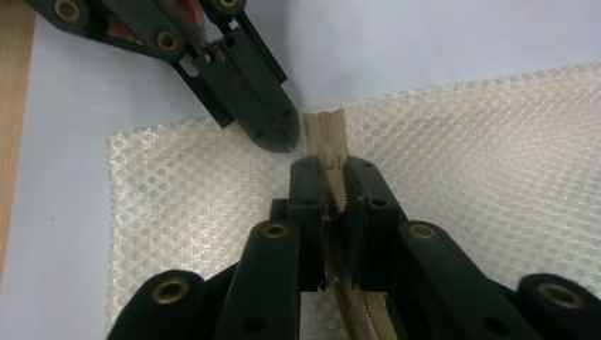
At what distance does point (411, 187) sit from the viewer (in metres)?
0.12

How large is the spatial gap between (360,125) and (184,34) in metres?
0.07

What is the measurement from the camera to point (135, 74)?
13.6cm

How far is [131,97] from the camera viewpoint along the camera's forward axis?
5.18 inches

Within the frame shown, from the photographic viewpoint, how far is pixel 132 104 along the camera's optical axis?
0.13m

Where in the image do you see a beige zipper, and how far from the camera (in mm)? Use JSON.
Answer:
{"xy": [322, 125], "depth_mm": 104}

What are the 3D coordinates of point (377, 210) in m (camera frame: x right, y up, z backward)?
(0.017, -0.009, -0.068)

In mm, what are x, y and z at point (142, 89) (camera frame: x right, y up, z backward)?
(-68, 35, -133)

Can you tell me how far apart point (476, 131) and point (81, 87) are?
6.61 inches

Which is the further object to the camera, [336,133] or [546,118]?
[546,118]

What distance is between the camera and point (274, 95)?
3.83 inches

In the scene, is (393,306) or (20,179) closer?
(393,306)

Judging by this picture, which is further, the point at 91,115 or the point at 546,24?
the point at 546,24

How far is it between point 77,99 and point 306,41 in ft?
0.34

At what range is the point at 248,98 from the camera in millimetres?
95

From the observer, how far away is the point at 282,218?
0.256ft

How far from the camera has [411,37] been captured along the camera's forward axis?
14.7 cm

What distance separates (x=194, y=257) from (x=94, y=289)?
0.122ft
